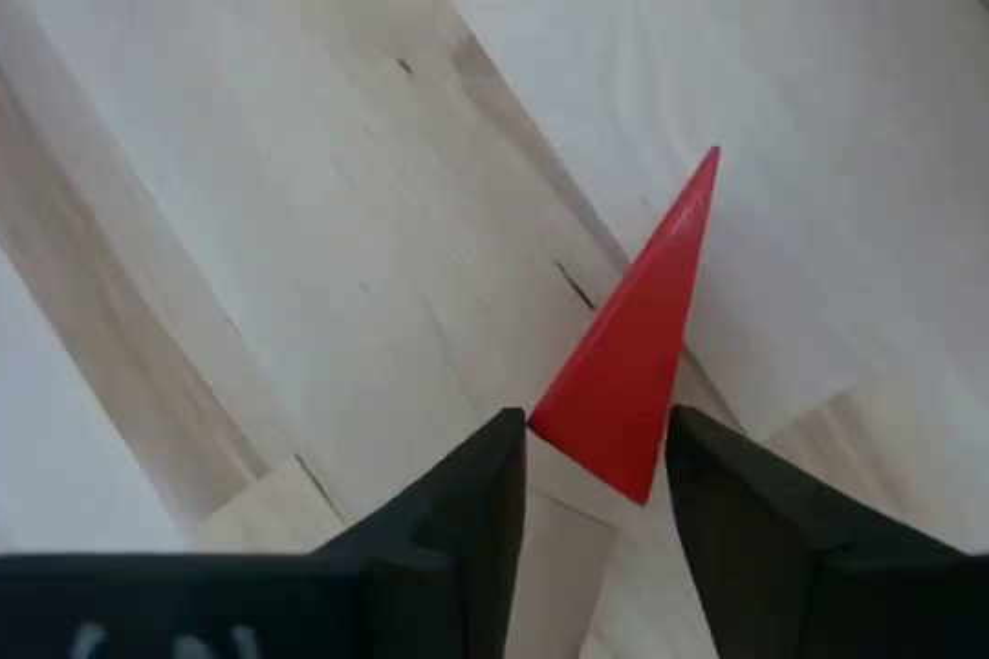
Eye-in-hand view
Measure the sideways offset of the red wedge near (630, 345) from the jaws. Measure in m. Leave out the unit. Positive means right.
0.004

What up/down adjustment of the end effector, in its own frame, centers it on the red wedge near (630, 345)? Measure in m. Leave out the unit. Use signs: + is down.
-0.020

